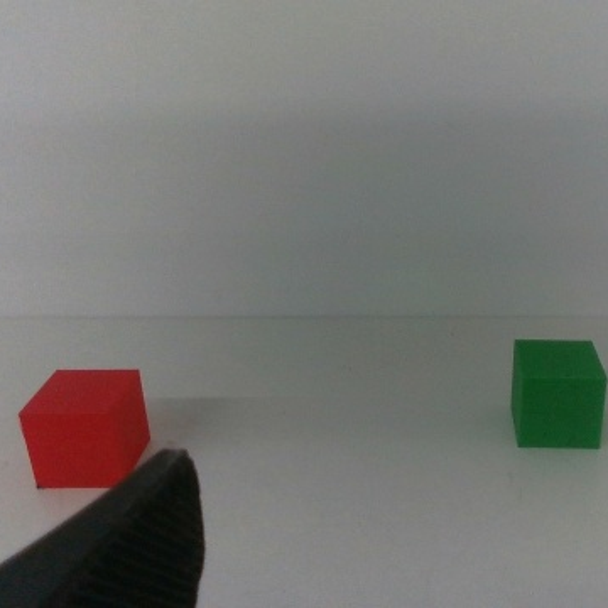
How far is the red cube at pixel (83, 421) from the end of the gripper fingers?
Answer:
About 14.2 inches straight-line.
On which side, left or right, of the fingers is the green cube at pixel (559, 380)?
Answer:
I'd say right.
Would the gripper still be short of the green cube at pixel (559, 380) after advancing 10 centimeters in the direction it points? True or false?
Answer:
True
